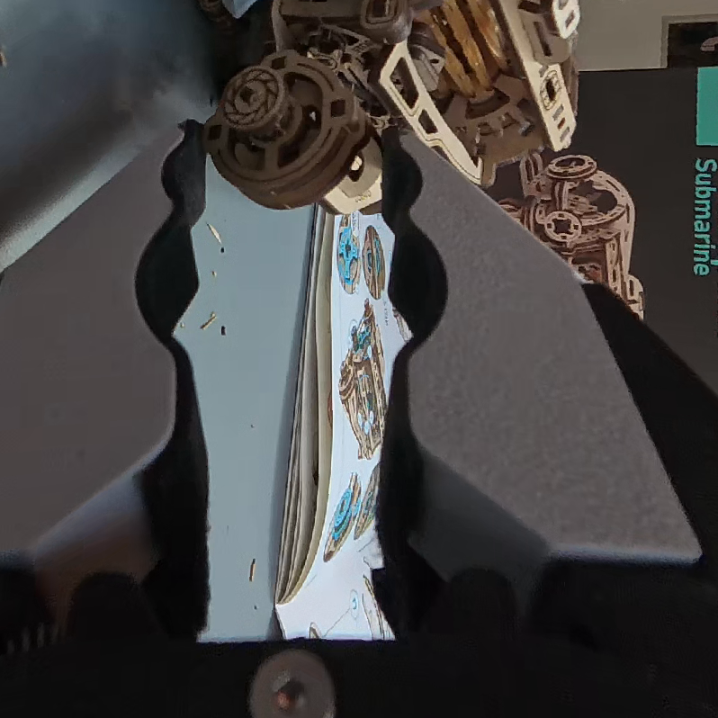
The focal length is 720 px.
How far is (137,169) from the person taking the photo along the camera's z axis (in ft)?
0.362

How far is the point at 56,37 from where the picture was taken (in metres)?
0.116

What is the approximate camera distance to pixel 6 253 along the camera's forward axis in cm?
11.6

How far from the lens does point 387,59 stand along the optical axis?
0.132 meters
